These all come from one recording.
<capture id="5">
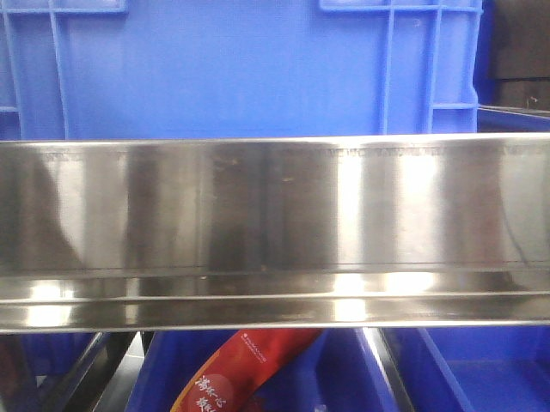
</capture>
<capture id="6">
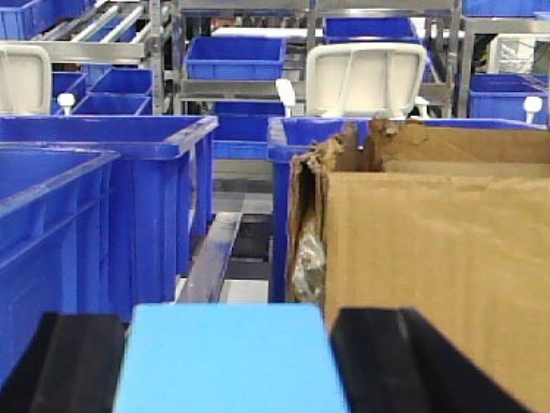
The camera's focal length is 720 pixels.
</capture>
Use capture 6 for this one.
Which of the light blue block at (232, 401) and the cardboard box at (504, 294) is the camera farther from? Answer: the cardboard box
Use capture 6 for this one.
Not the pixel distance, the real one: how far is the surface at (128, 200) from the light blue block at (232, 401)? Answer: 21.2 inches
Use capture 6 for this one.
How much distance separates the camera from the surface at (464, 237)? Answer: 12.1 inches
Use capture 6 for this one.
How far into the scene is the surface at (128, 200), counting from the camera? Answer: 24.2 inches
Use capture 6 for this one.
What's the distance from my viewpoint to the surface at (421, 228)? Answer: 12.2 inches
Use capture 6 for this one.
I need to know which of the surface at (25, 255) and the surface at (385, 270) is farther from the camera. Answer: the surface at (25, 255)
